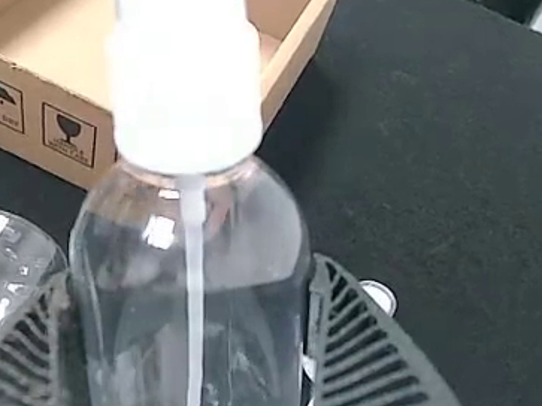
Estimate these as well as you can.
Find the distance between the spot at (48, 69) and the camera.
0.295 metres.
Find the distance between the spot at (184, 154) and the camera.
0.100 metres.
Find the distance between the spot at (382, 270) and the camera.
0.270 metres.
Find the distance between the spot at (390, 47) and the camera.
0.360 metres.
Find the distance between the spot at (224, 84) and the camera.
0.095 metres.
